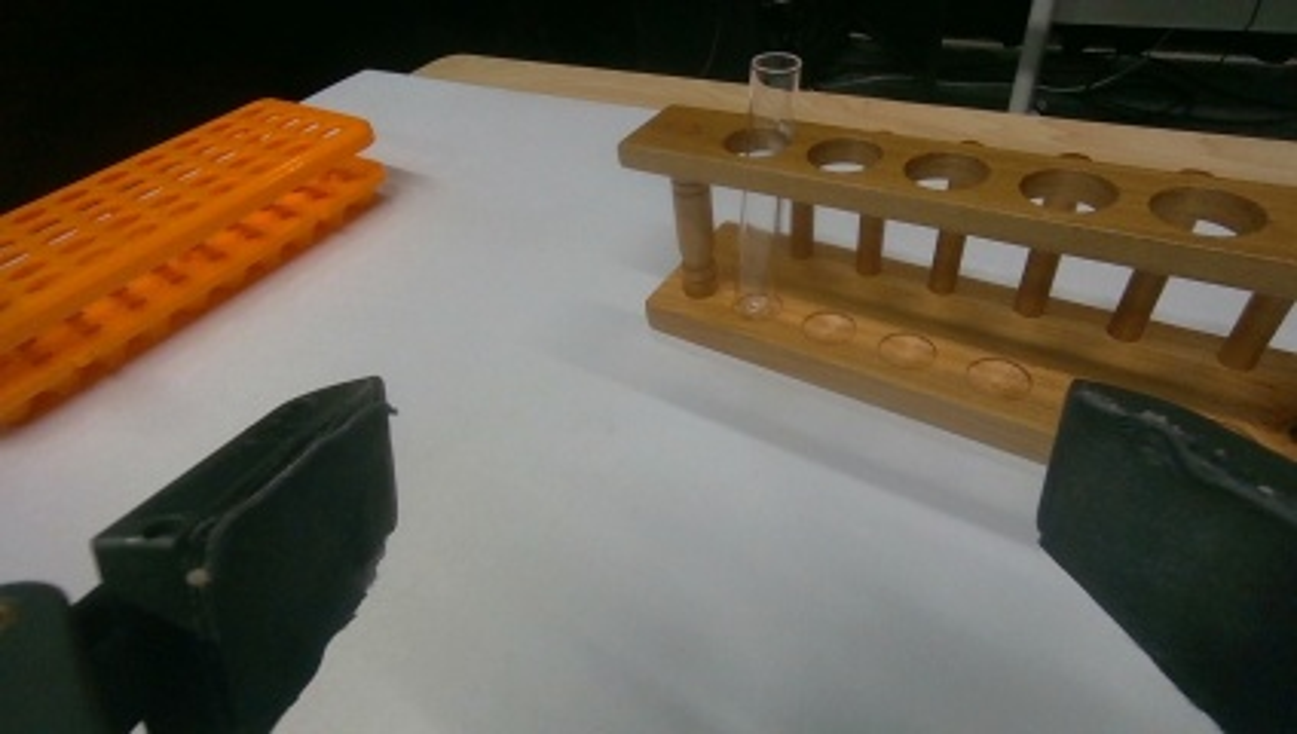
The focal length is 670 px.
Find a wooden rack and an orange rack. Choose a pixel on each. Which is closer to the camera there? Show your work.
Wooden rack: at (952, 347), depth ≈ 23.4 cm
Orange rack: at (126, 252), depth ≈ 31.1 cm
Comparison: 23.4 < 31.1
Closer to the camera: wooden rack
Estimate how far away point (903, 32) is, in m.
1.654
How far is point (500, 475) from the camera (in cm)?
24.1
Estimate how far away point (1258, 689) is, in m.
0.062
